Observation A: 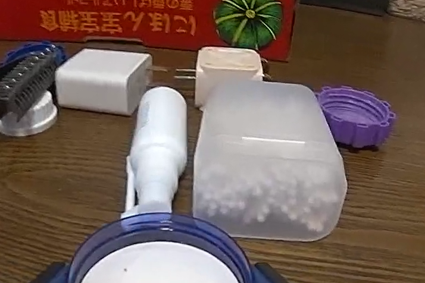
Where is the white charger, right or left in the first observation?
left

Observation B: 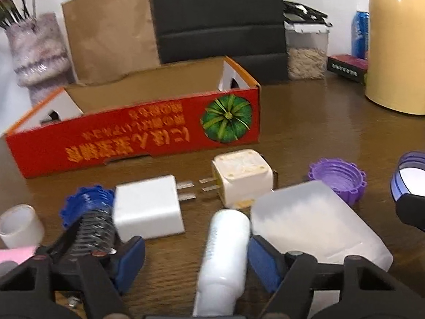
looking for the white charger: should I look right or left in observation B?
left

